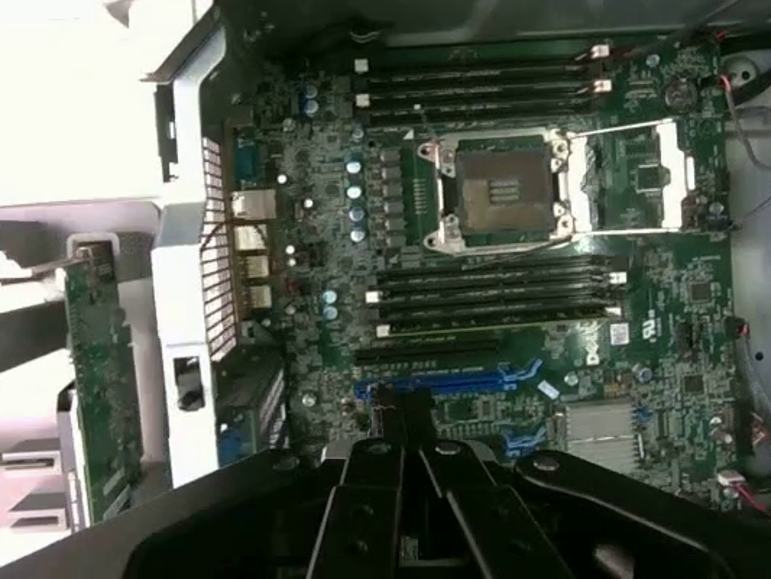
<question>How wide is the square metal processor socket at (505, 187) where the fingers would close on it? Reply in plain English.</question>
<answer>5.8 centimetres wide.</answer>
